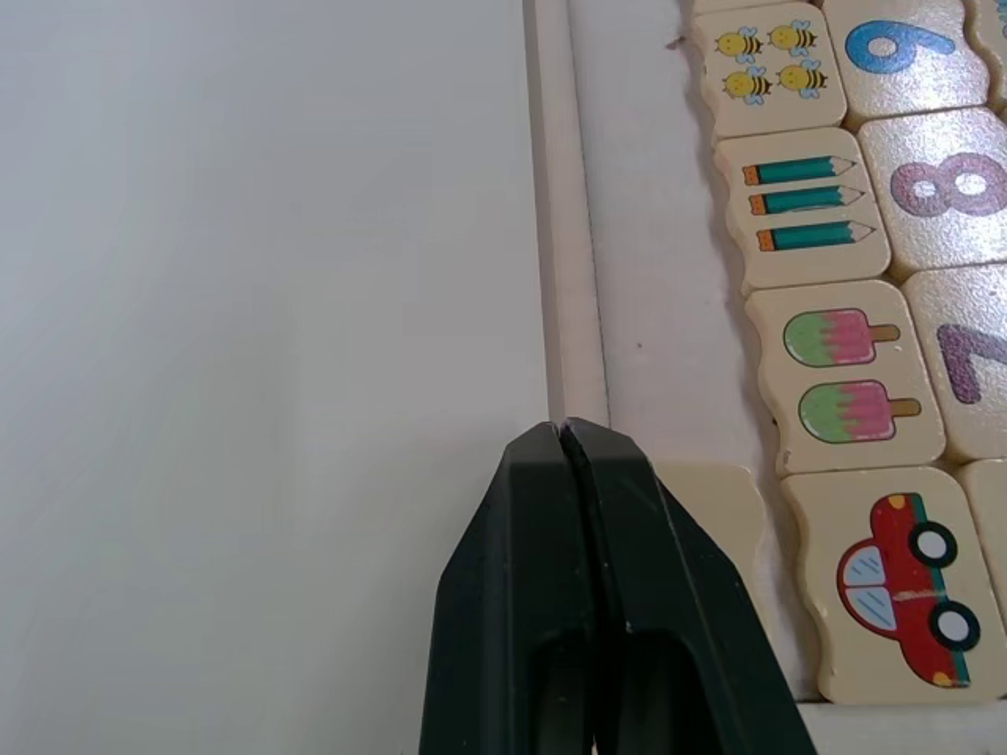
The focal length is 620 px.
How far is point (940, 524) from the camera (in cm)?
9.9
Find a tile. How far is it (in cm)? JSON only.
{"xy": [798, 184], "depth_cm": 12.5}
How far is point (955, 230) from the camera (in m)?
0.12
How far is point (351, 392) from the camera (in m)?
0.12
